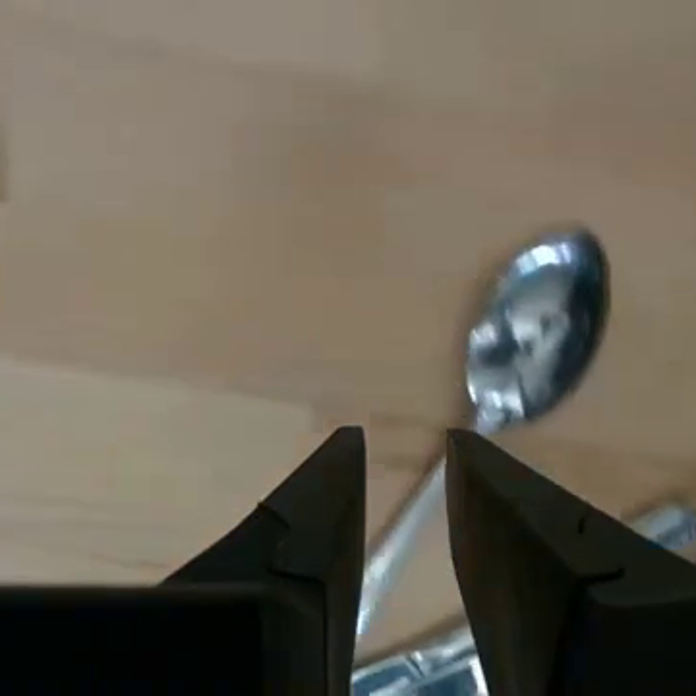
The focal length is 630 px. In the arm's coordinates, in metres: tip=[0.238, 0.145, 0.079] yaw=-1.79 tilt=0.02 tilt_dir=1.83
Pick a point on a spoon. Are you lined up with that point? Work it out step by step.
Spoon: pixel (538, 333)
Going straight down, the gripper lands at: (392, 309)
Gap right in the image ~ 0.043 m
Gap up in the image ~ -0.006 m
Image right, in the arm's axes = (cos(yaw), sin(yaw)) = (cos(-1.79), sin(-1.79)) = (-0.217, -0.976)
Image up, in the arm's axes = (-sin(yaw), cos(yaw)) = (0.976, -0.217)
Move = gap right * image right + gap up * image up = 0.043 * (-0.217, -0.976) + (-0.006) * (0.976, -0.217) = (-0.015, -0.041) m
Goal = tip + move = (0.238, 0.145) + (-0.015, -0.041) = (0.223, 0.104) m
Distance to move = sqrt((-0.015)**2 + (-0.041)**2) = 0.044 m
Lined up (within 0.02 m)? 0.044 >= 0.02, so no
